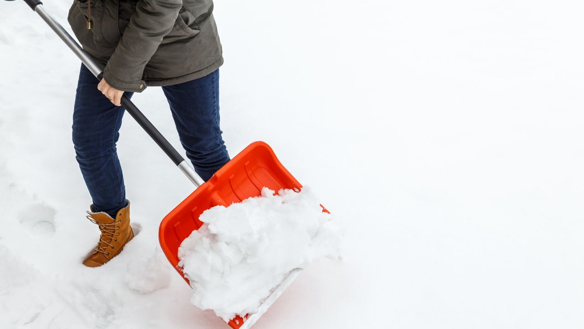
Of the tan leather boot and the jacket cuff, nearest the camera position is the jacket cuff.
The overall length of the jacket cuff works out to 0.13 metres.
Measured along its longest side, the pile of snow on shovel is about 0.48 metres.
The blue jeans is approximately 0.49 metres in width.
